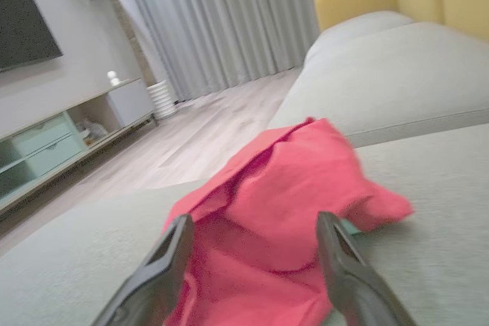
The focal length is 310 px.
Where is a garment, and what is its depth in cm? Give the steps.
Location: (254, 304)
Opposite edges: (204, 186), (328, 310)
Size in pixels = sqrt((328 - 204)**2 + (310 - 186)**2) = 175 px
True size ~ 11.5 cm
Depth = focal length * true size / size in pixels = 310 * 11.5 / 175 = 20.4 cm
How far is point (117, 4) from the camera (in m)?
2.976
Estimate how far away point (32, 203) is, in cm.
212.6
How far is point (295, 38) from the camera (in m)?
3.257
